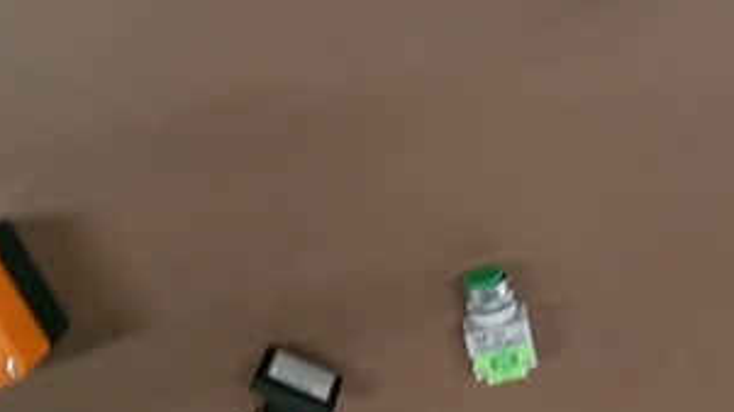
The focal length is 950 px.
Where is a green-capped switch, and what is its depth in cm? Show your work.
Location: (493, 325)
Edges: (483, 270), (508, 382)
Span in the image = √((508 - 483)² + (382 - 270)²) = 115 px
True span ≈ 6.8 cm
Depth = focal length · true span / span in the image = 950 · 6.8 / 115 = 56.2 cm
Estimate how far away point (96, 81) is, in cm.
52.6
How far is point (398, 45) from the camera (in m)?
0.529
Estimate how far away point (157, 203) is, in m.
0.546
